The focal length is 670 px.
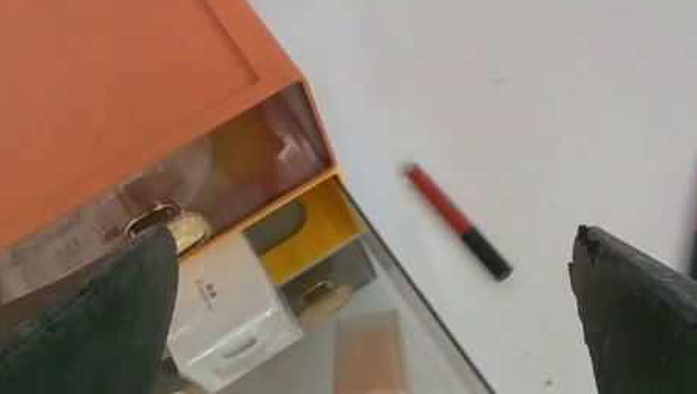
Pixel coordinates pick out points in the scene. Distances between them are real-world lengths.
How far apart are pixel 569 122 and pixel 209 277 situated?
11.59 inches

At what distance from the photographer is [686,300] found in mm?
96

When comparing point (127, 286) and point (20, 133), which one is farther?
point (20, 133)

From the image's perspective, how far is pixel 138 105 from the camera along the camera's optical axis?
27.2cm

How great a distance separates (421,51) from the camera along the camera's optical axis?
1.773ft

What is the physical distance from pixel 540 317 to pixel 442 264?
0.072 m

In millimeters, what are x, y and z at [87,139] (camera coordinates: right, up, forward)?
(-104, 23, 269)

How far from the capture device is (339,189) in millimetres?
357

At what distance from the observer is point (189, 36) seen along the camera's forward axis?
0.286 meters

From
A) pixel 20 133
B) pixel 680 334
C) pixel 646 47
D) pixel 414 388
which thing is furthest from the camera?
pixel 646 47

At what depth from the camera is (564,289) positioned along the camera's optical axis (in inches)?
16.75

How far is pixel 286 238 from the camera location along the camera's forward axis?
0.386m

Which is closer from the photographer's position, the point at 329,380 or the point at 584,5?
the point at 329,380

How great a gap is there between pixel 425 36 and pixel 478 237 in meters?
0.193

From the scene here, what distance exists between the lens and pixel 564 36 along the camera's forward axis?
521 mm

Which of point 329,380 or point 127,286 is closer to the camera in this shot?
point 127,286

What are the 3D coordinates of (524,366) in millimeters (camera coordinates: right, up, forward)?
(109, -104, 409)

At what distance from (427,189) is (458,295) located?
79mm

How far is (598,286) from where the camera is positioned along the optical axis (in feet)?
0.422

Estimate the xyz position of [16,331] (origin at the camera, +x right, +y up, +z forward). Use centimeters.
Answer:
(-4.4, -1.8, 9.1)

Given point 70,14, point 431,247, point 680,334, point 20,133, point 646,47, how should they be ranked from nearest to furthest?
point 680,334 < point 20,133 < point 70,14 < point 431,247 < point 646,47

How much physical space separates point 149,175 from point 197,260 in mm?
83

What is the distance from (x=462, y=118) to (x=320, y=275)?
179 mm
